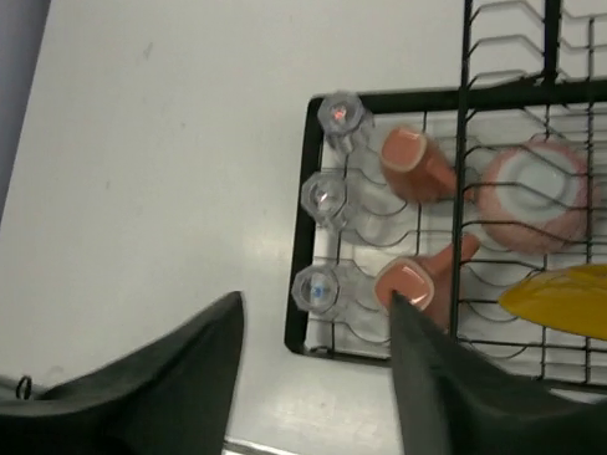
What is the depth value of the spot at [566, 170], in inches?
16.8
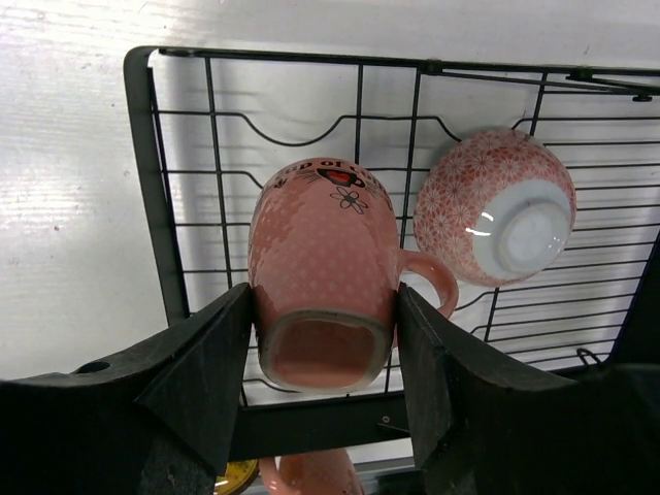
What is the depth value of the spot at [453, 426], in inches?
2.9
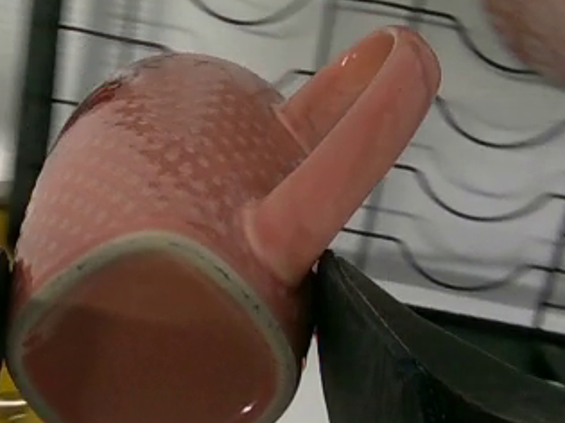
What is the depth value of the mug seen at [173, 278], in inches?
4.8
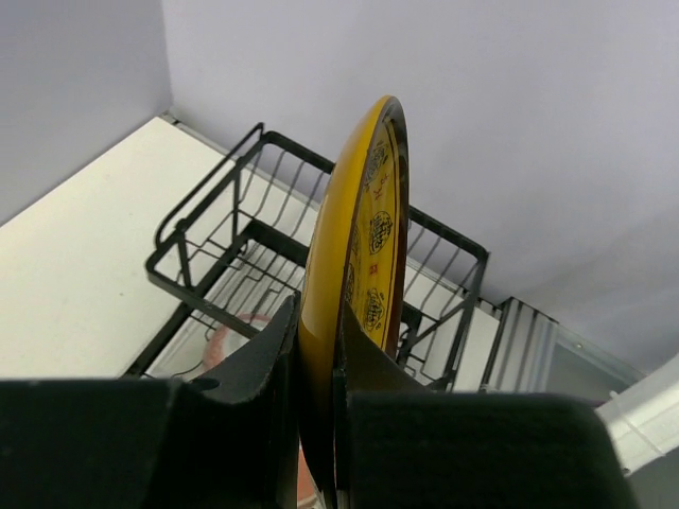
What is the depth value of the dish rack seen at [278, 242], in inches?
23.9
